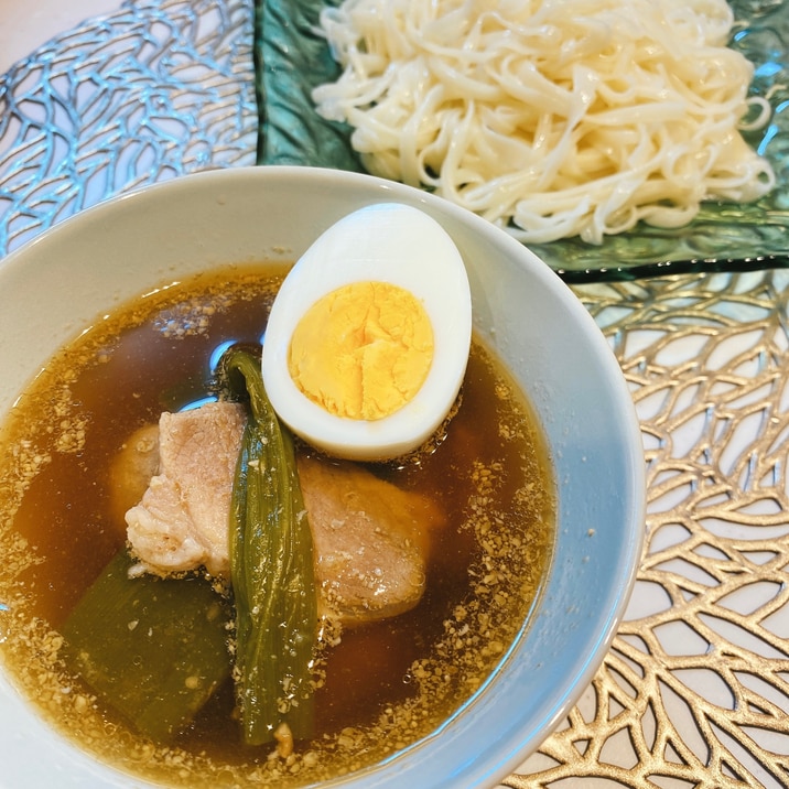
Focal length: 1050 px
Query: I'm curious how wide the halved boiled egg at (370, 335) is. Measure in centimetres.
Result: approx. 4.4 cm
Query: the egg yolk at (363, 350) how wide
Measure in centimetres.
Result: approx. 3.2 cm
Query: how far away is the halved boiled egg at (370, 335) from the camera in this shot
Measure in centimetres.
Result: approx. 22.9 cm
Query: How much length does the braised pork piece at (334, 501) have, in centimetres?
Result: approx. 6.8 cm
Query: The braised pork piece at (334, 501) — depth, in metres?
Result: approx. 0.224 m
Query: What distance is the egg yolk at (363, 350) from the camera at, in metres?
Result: approx. 0.226 m
